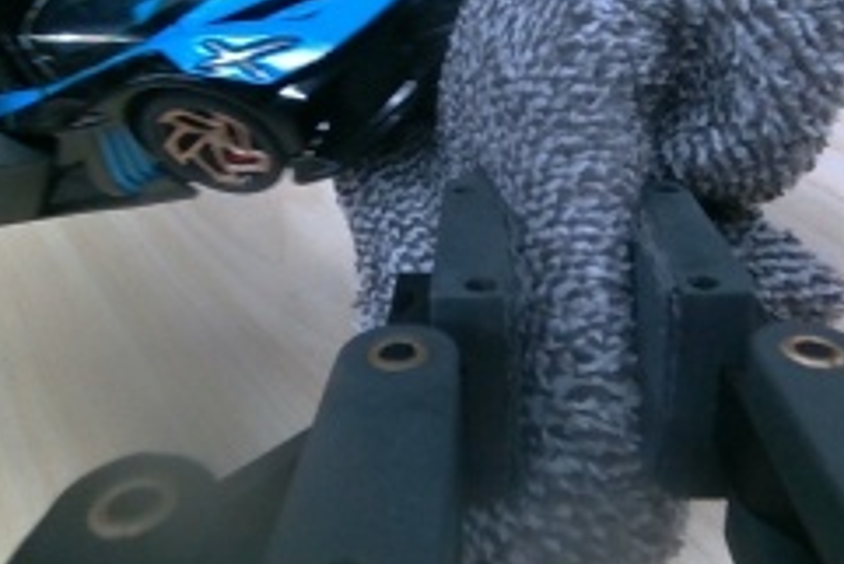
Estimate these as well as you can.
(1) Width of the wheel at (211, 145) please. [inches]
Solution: 0.9 inches
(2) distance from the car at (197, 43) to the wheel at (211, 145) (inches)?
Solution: 0.6 inches
